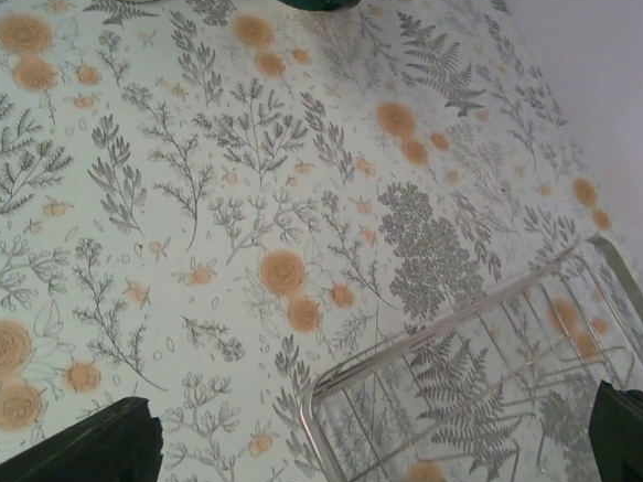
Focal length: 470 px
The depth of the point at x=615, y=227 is 560 mm.
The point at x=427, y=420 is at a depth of 401 mm.
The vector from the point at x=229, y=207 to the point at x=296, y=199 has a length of 60 mm.
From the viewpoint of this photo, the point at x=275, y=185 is 442 mm away.
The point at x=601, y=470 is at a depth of 91 mm.
